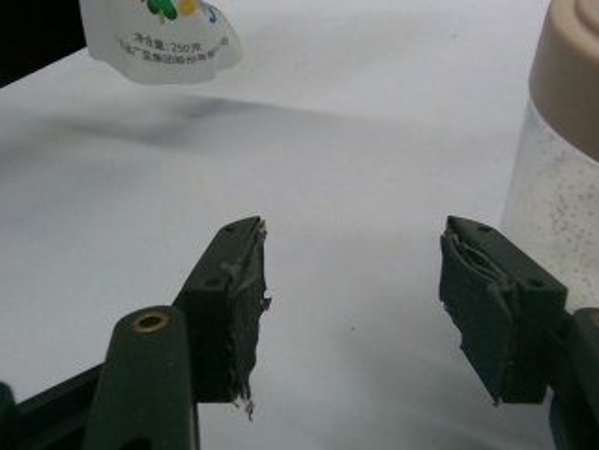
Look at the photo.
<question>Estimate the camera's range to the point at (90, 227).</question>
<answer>20.6 cm</answer>
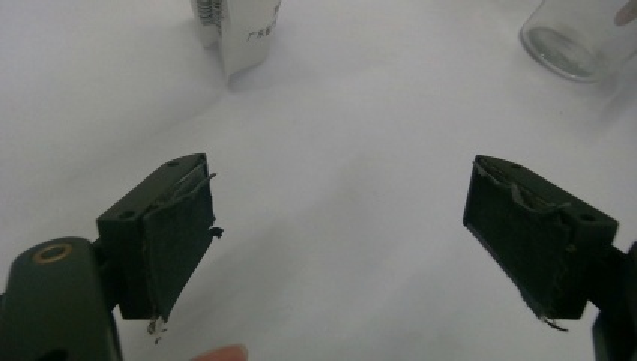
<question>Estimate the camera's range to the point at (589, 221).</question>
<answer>6.6 cm</answer>
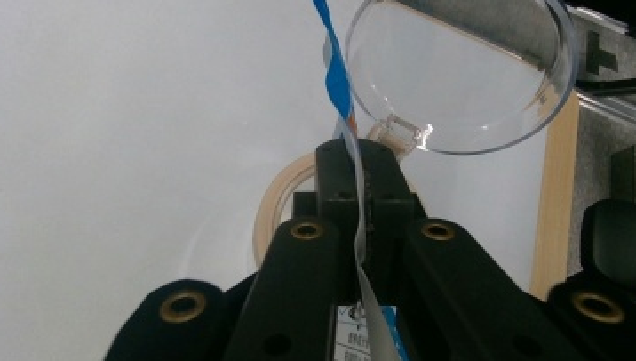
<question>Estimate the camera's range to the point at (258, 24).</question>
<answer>30.6 cm</answer>
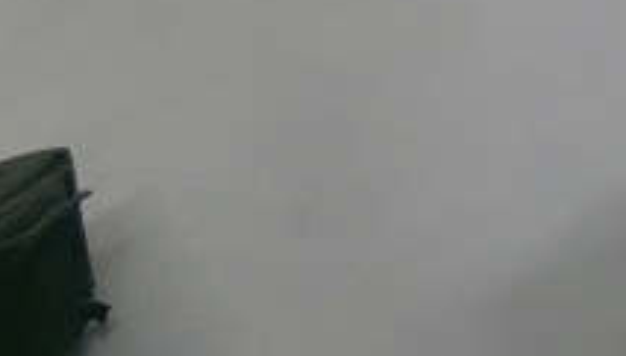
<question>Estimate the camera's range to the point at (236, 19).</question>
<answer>11.6 cm</answer>
